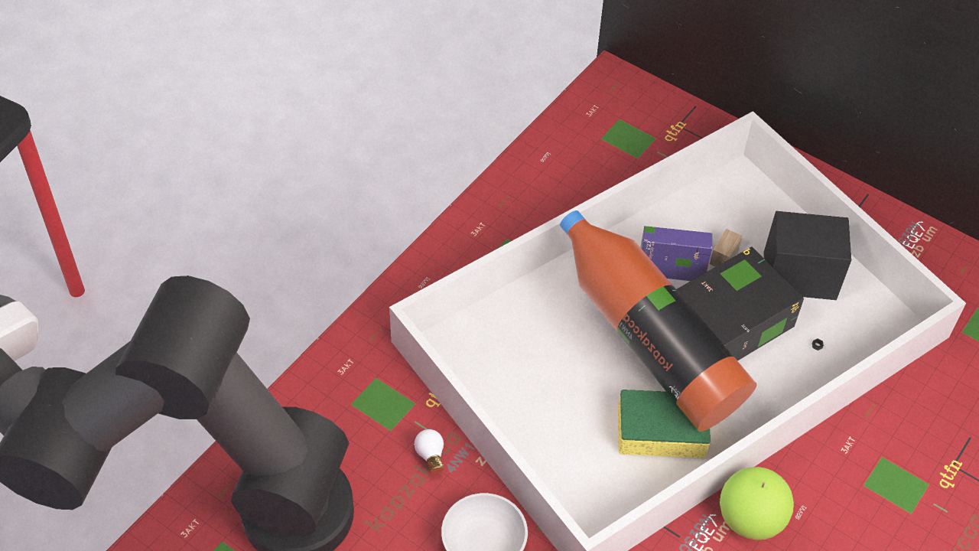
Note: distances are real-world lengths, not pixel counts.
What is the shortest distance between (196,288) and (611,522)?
1.863 ft

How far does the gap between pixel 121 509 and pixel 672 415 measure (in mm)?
1070

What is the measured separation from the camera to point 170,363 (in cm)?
133.9

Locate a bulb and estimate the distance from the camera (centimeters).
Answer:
[430, 449], 165.6 centimeters

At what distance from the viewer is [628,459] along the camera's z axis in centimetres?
168.5

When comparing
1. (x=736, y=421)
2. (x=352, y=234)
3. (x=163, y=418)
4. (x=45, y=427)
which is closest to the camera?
(x=45, y=427)

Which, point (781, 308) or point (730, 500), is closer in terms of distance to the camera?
point (730, 500)

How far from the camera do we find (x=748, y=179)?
6.443 ft

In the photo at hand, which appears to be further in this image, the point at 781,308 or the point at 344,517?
the point at 781,308

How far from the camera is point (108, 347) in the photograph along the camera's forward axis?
251.0 cm

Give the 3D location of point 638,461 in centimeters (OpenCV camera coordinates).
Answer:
(17.9, 22.4, 168.3)

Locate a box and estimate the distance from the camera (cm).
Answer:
(678, 251), 180.5 cm

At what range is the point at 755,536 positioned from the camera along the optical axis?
159.1cm

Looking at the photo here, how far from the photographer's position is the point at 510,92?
2.926 meters

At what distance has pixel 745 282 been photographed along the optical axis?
177.3 cm

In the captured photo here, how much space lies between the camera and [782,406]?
173.6 cm

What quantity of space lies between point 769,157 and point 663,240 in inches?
9.83

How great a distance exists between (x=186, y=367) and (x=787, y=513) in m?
0.698

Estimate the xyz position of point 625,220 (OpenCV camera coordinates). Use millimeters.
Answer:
(186, -75, 1912)
